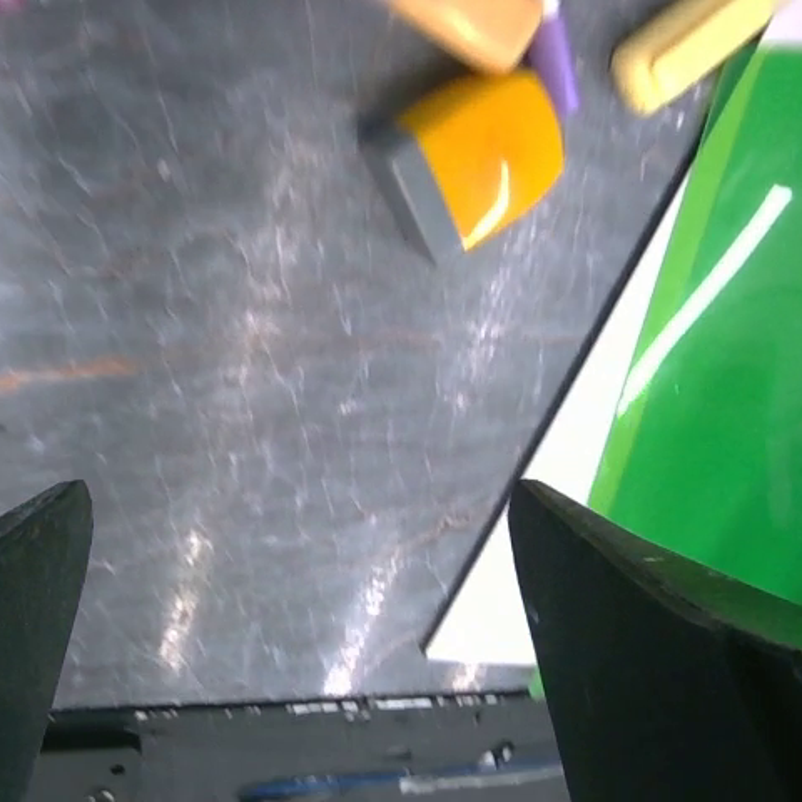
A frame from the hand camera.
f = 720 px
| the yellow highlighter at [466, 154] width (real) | 54 millimetres |
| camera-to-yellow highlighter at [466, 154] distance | 208 millimetres |
